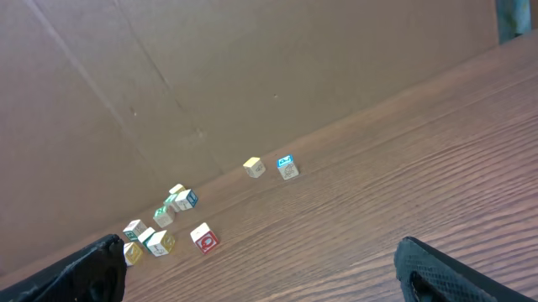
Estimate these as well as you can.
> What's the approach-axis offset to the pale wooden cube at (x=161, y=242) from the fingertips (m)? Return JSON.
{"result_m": 0.285}
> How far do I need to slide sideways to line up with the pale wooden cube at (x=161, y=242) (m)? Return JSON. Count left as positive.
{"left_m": 0.182}
